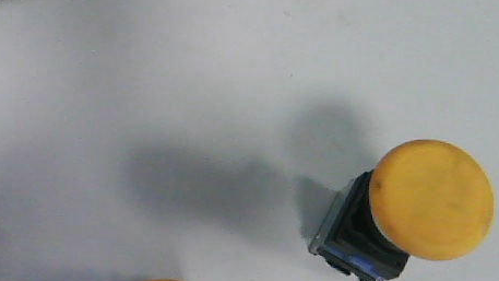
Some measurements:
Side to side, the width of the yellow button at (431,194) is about 1.6 inches.
